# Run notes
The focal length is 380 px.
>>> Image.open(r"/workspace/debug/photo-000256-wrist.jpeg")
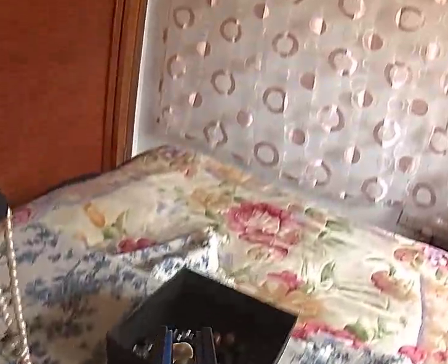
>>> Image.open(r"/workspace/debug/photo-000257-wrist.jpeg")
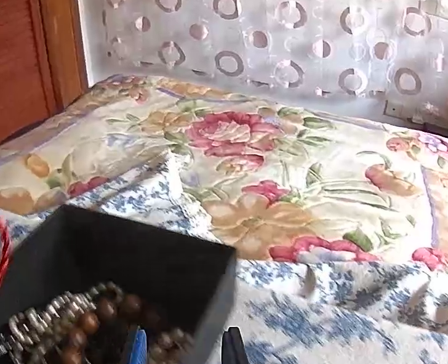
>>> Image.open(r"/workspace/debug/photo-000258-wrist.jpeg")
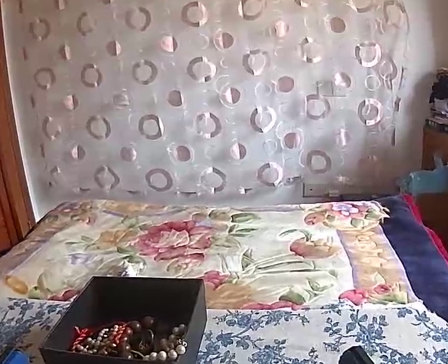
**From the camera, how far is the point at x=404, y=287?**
Around 90.3 centimetres.

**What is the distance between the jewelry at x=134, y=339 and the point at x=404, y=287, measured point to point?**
Just about 81.7 centimetres.

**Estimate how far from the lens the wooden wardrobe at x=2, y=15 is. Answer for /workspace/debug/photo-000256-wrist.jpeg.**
About 82.4 centimetres from the camera.

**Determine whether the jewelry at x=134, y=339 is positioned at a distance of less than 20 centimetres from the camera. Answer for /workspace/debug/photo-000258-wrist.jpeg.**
Nope.

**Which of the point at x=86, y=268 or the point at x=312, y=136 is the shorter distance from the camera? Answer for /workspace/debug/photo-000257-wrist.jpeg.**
the point at x=86, y=268

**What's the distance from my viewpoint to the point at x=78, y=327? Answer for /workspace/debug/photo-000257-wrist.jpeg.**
About 18.1 centimetres.

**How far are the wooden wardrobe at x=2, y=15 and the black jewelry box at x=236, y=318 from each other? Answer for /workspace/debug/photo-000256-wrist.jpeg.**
Best guess: 96.4 centimetres.

